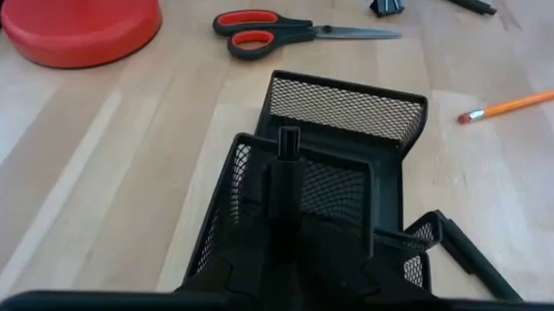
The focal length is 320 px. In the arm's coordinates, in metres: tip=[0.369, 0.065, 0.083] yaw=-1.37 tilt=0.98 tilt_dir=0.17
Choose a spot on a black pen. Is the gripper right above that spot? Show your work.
Black pen: pixel (284, 180)
Where the gripper would land: (274, 233)
Offset right in the picture ≈ 0.000 m
Offset up in the picture ≈ 0.007 m
Picture right, in the arm's axes = (cos(yaw), sin(yaw)) = (cos(-1.37), sin(-1.37)) = (0.199, -0.980)
Picture up, in the arm's axes = (-sin(yaw), cos(yaw)) = (0.980, 0.199)
Move = offset right × picture right + offset up × picture up = 0.000 × (0.199, -0.980) + 0.007 × (0.980, 0.199) = (0.007, 0.001) m
Goal = tip + move = (0.369, 0.065) + (0.007, 0.001) = (0.376, 0.066) m
Length of the move = √(0.007² + 0.001²) = 0.007 m
Lined up (within 0.02 m)? 0.007 < 0.02, so yes
